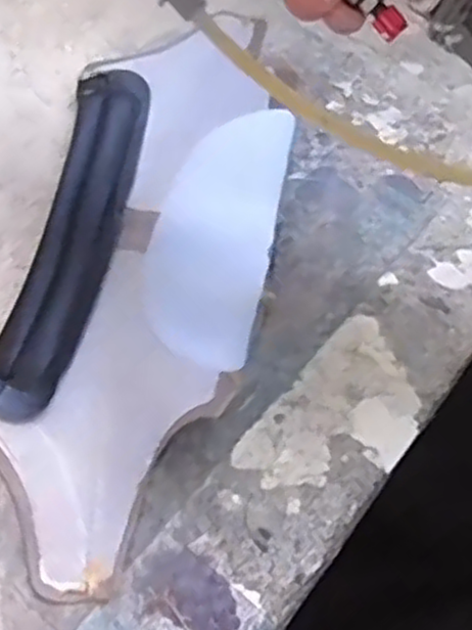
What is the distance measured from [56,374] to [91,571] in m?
0.10

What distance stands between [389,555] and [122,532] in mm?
234

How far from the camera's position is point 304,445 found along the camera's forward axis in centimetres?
37.5

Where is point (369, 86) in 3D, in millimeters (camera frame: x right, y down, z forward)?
(87, -148, 491)

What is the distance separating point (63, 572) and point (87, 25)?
362 mm

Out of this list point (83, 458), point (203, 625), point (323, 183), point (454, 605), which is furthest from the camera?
point (454, 605)

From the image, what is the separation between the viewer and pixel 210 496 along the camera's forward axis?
0.37 metres

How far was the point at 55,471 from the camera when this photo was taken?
37.1 cm

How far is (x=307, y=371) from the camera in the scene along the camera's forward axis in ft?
1.29

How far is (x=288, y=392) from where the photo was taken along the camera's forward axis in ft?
1.28

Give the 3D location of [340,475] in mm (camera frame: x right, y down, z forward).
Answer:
(51, 77, 367)

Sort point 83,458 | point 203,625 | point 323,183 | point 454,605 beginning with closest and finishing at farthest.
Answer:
point 203,625, point 83,458, point 323,183, point 454,605

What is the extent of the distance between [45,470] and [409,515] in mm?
271

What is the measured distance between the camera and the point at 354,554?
1.687ft

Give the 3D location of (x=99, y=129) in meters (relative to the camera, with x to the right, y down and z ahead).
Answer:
(-0.083, -0.113, 0.467)

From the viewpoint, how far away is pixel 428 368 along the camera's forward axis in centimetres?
39.1

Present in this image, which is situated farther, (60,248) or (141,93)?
(141,93)

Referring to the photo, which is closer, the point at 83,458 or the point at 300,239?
the point at 83,458

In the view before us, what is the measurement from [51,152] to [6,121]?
38 mm

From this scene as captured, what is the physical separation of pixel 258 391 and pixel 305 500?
61 millimetres

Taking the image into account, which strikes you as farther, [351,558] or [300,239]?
[351,558]

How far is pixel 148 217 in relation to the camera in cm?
43.9

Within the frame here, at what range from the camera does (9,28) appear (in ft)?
1.71
